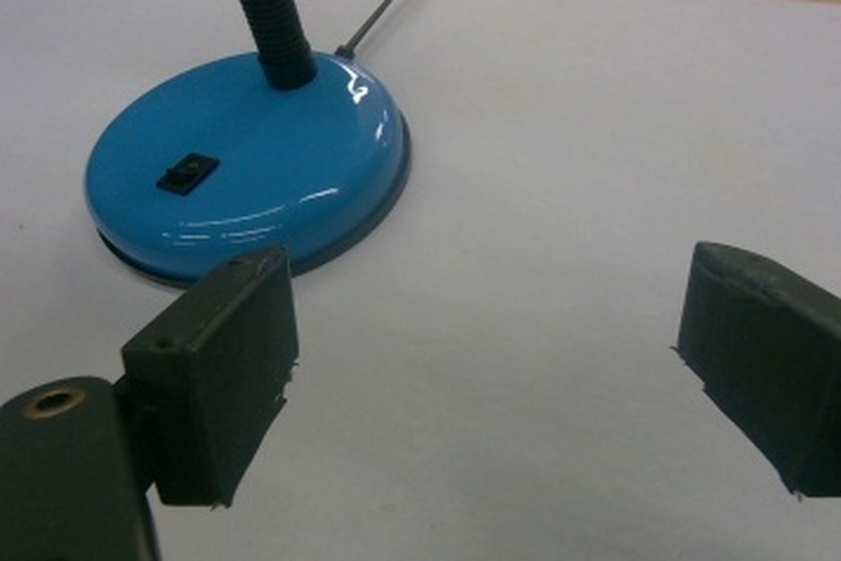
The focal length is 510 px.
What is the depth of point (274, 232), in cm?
19.0
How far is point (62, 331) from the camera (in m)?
0.190
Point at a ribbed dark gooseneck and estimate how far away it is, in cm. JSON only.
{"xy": [276, 67], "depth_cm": 23.0}
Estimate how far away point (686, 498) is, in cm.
14.4
